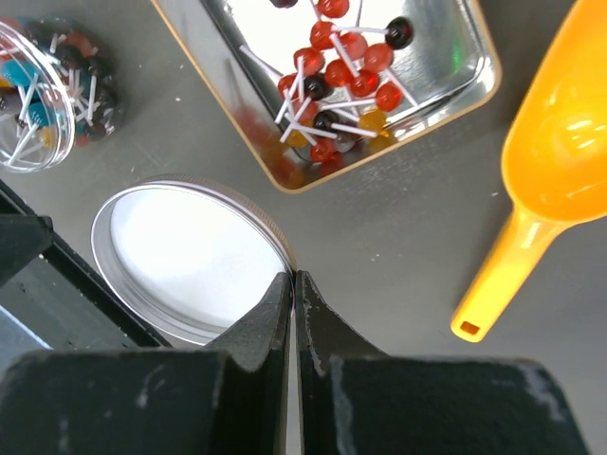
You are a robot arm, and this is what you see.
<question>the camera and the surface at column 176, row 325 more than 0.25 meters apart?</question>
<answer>no</answer>
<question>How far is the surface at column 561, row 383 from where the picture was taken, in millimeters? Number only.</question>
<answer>279</answer>
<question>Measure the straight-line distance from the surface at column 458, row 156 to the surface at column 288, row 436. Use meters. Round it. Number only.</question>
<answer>0.36</answer>
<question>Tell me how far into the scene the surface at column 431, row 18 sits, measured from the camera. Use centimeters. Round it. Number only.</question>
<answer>18</answer>
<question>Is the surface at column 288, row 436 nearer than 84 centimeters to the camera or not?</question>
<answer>yes</answer>
